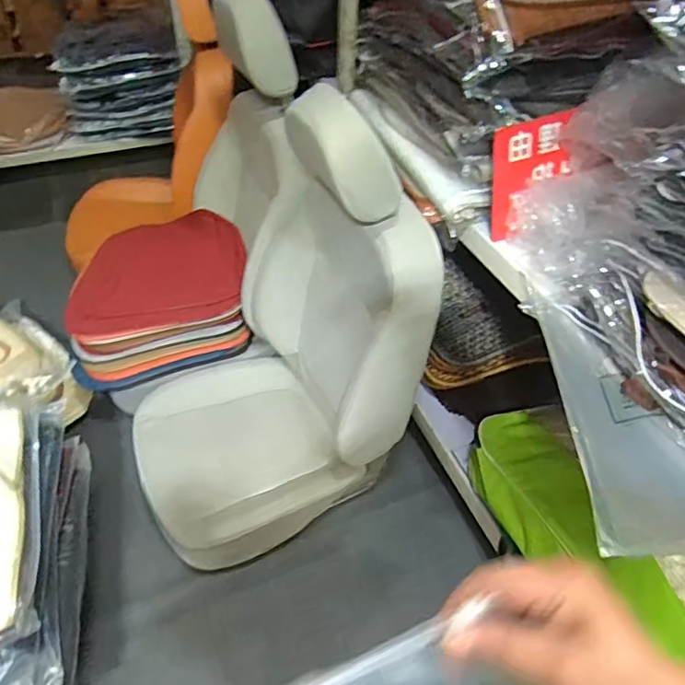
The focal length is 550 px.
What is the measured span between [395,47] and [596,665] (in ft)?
3.812

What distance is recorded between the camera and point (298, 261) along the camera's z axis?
134.8cm

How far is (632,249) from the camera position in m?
0.741

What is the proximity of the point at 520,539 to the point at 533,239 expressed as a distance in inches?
23.59

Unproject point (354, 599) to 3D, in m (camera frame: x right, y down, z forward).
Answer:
(0.026, 0.589, 1.269)

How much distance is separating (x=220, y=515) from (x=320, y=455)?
27.1cm

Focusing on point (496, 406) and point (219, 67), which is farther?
point (219, 67)

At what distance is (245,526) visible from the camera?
1.291 m

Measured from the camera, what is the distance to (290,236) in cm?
132.8

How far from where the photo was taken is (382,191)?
0.963 m

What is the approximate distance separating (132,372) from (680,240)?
1.299 meters

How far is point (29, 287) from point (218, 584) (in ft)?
4.475

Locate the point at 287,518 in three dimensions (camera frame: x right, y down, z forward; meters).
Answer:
(-0.130, 0.417, 1.313)

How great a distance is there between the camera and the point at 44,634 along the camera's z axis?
887 mm

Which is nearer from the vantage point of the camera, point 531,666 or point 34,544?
point 531,666

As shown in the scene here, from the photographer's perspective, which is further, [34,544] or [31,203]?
[31,203]

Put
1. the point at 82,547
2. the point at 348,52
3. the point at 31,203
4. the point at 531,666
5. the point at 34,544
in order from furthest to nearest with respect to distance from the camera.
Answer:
the point at 31,203 > the point at 348,52 > the point at 82,547 > the point at 34,544 > the point at 531,666

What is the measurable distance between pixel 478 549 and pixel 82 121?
2163mm

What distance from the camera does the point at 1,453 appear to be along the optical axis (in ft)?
3.263

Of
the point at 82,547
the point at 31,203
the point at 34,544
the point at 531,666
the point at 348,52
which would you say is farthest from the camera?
the point at 31,203

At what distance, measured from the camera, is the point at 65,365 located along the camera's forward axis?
155.4 cm

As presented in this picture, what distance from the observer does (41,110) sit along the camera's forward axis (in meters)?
2.263

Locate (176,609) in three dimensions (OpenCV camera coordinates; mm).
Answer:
(-365, 585, 1216)
